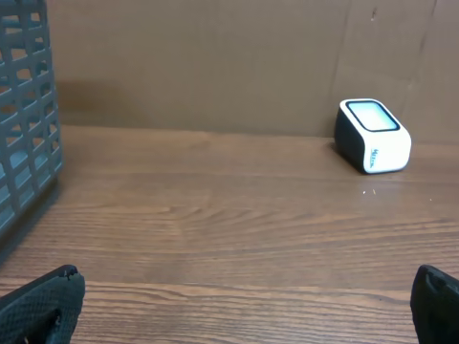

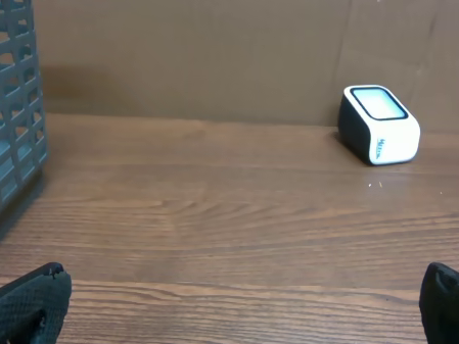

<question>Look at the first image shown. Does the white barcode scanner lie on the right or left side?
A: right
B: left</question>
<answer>A: right</answer>
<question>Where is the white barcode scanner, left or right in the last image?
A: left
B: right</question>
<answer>B: right</answer>
